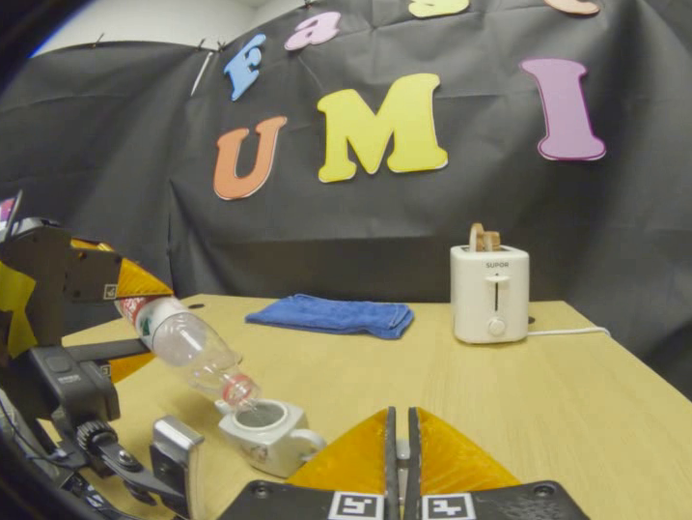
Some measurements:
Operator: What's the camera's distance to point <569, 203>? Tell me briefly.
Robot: Approximately 56.8 cm.
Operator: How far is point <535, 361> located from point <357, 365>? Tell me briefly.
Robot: The distance is about 25.9 cm.
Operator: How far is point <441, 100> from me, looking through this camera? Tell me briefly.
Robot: It's about 69.2 cm away.
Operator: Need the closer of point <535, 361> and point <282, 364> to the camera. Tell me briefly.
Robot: Looks like point <535, 361>.
